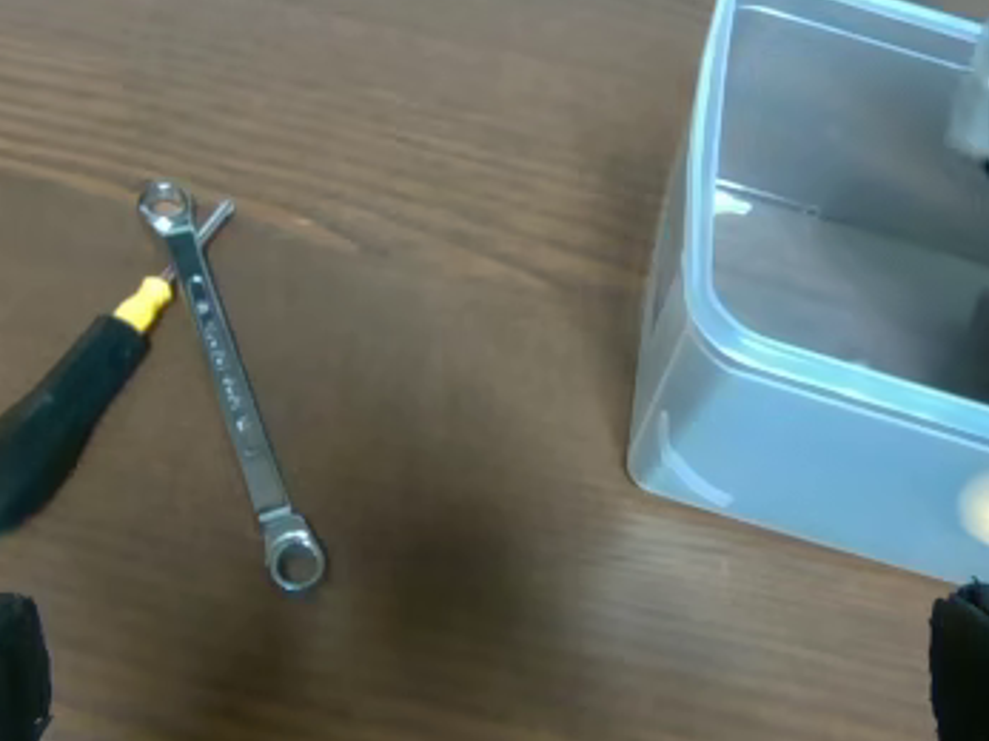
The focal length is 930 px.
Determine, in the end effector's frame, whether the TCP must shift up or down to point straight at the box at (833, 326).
down
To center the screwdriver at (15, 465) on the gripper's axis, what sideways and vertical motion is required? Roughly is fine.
13 centimetres left, 8 centimetres down
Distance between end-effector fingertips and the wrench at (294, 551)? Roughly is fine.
19 centimetres
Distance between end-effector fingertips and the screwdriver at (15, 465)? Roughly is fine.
21 centimetres
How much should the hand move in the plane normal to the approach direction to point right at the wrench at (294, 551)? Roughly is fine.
6 centimetres left, 11 centimetres down
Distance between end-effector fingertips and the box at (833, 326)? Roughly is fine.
31 centimetres
